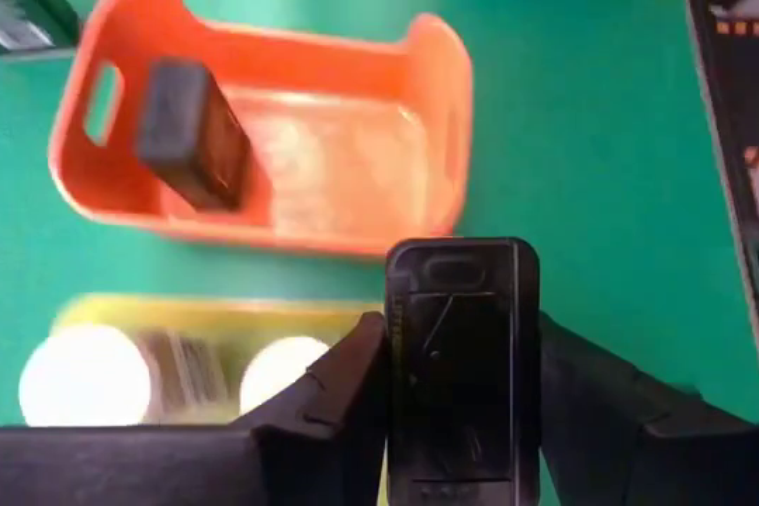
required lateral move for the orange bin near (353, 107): left
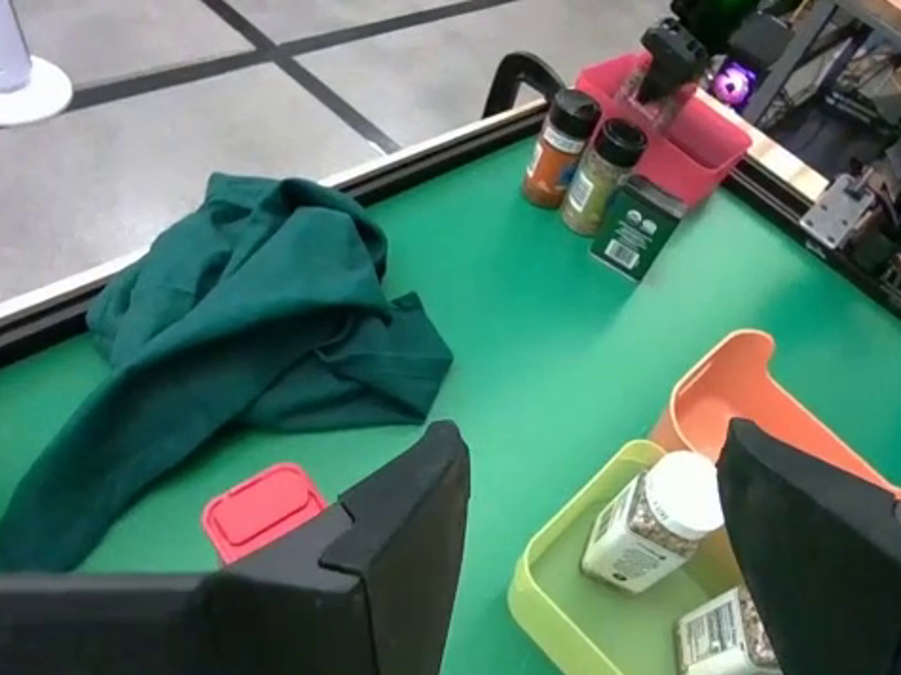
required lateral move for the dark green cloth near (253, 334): left
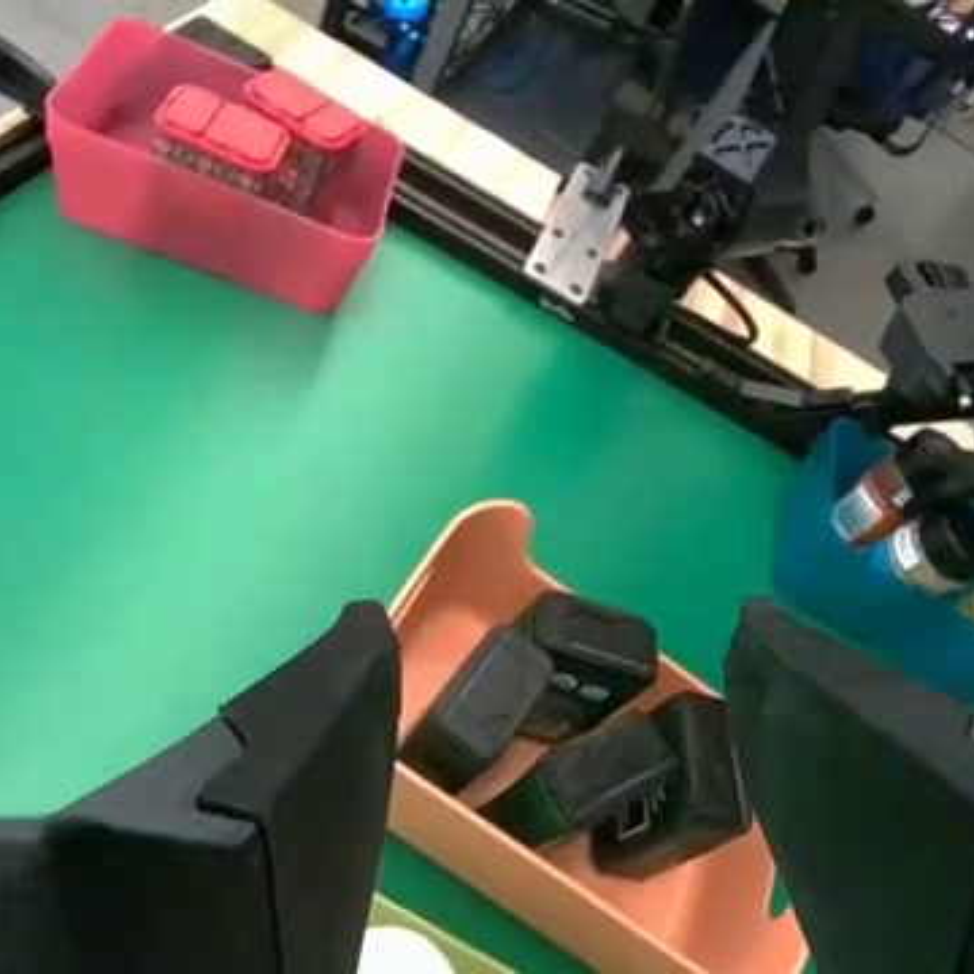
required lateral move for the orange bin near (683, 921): right
